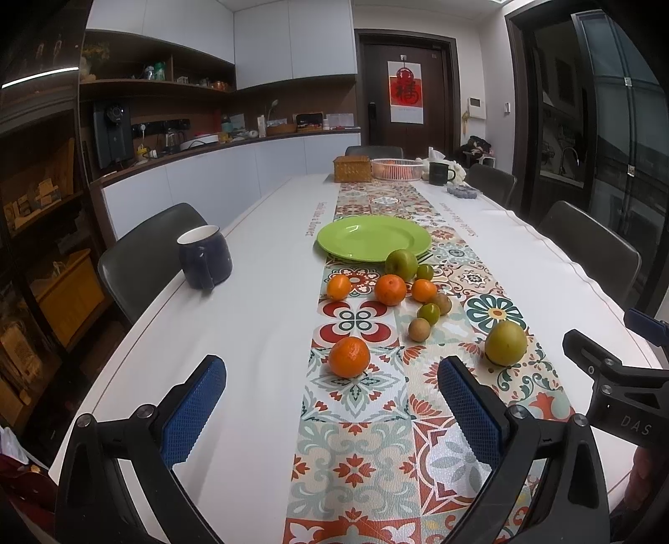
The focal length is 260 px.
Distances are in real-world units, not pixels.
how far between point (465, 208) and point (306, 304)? 62.7 cm
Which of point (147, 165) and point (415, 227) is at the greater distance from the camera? point (147, 165)
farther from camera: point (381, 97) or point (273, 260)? point (381, 97)
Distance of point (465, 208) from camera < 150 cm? yes
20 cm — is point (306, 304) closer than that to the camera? no
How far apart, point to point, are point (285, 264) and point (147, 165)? 91.2 cm
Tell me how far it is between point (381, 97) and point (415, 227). 223.8 cm
